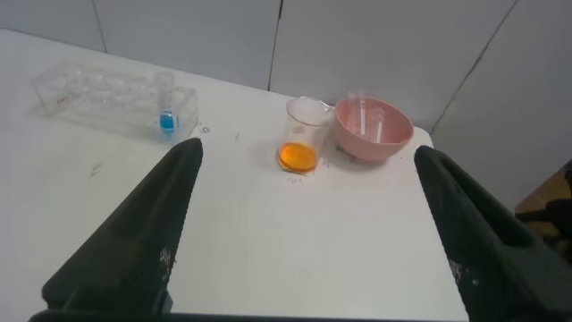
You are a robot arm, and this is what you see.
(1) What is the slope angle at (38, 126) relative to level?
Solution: 0 deg.
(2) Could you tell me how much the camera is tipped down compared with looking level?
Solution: 43 deg.
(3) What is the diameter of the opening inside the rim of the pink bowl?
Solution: 0.143m.
